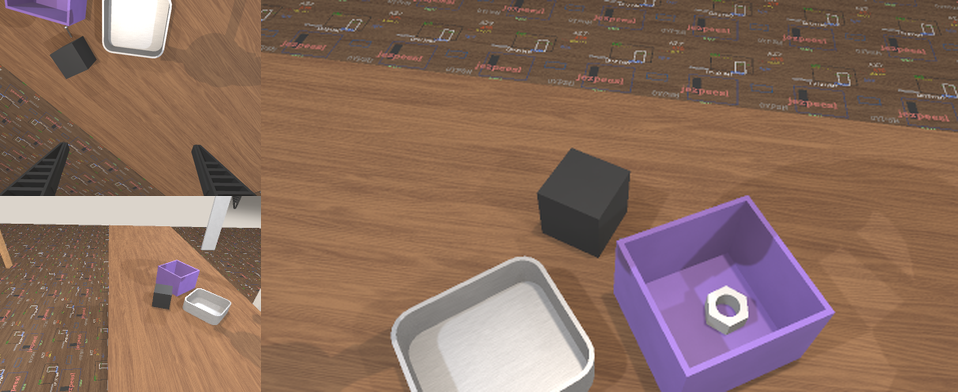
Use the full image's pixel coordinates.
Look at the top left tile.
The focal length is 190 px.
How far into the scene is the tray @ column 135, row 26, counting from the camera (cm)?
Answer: Close to 39.0 cm.
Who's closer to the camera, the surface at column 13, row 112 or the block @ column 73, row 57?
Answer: The block @ column 73, row 57 sits closer.
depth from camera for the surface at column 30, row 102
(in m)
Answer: The surface at column 30, row 102 sits about 1.672 m away.
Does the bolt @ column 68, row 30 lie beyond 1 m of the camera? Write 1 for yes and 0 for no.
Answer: 0
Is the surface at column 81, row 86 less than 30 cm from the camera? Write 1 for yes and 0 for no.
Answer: 0
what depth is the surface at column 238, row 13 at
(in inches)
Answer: Estimated at 13.9 in.
